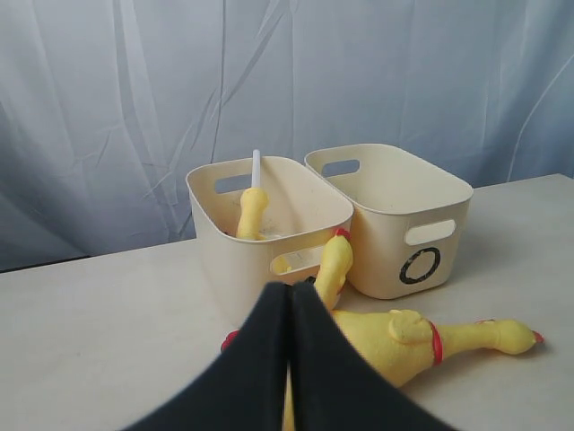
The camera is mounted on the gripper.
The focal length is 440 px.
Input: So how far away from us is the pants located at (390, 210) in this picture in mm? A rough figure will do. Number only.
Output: not visible
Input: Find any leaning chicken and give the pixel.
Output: (334, 264)
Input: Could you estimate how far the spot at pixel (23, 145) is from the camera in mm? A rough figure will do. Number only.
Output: 770
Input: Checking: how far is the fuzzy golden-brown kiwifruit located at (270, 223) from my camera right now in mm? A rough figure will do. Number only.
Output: no fuzzy golden-brown kiwifruit in this image
